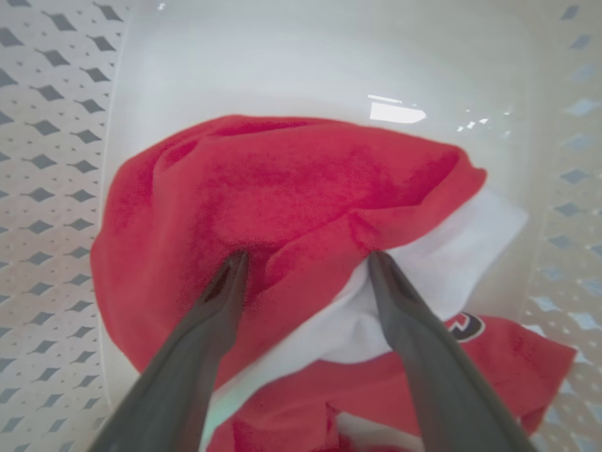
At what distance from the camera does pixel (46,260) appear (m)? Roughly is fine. 0.13
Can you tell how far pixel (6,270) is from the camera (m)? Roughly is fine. 0.12
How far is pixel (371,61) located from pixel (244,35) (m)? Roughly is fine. 0.06
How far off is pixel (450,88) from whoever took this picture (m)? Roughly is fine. 0.15
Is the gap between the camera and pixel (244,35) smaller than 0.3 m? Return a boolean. true
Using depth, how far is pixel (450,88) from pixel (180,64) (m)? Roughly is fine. 0.13
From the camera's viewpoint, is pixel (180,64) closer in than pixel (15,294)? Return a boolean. false
